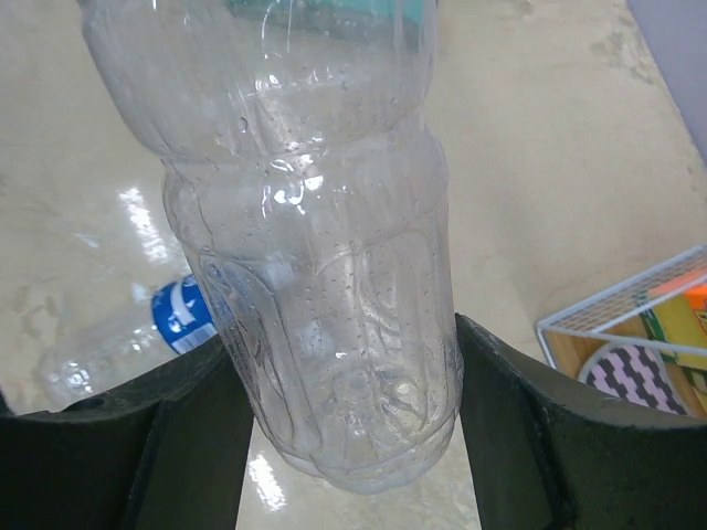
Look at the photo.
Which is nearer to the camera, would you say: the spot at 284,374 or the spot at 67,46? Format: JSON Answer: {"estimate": "spot at 284,374"}
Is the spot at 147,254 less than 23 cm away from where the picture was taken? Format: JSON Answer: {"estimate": false}
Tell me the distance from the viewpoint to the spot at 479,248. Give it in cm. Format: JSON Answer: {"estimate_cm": 42.0}
